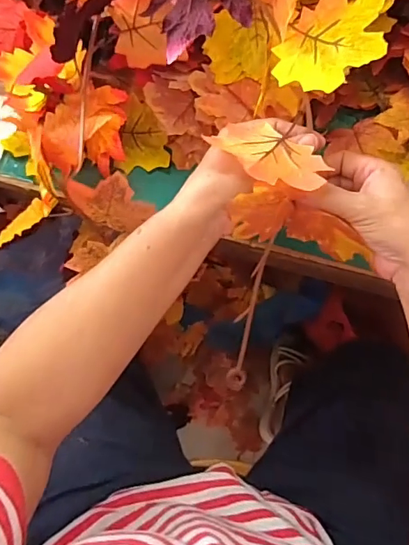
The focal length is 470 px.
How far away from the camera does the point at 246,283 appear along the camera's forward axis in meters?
0.997

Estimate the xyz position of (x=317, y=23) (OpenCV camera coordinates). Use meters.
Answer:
(0.091, -0.200, 0.338)

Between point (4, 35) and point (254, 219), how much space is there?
37.3 centimetres

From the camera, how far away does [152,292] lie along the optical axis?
1.153 feet

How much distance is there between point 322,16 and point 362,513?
1.769ft

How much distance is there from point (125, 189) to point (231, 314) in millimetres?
612

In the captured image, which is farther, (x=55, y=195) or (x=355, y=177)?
(x=55, y=195)

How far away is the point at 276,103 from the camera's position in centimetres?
43.1

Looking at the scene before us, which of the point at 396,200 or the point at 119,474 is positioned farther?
the point at 119,474

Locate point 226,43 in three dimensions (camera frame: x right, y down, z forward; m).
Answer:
(0.022, -0.235, 0.438)

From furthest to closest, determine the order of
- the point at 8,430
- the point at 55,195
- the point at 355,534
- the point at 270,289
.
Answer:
the point at 270,289, the point at 355,534, the point at 55,195, the point at 8,430

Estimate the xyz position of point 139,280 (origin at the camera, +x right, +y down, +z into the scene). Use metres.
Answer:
(-0.047, 0.002, 0.345)

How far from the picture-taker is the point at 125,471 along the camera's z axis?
0.597m

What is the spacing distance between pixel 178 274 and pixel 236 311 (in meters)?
0.670

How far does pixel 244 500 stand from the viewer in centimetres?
43.5

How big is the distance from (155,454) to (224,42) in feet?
1.633

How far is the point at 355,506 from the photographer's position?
1.946 ft

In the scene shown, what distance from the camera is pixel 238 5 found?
0.337 m

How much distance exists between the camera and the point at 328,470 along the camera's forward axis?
0.615 m

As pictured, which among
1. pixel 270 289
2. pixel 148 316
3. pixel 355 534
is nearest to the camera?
pixel 148 316

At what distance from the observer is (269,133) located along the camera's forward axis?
358 millimetres

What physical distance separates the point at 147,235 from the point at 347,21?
0.225 metres
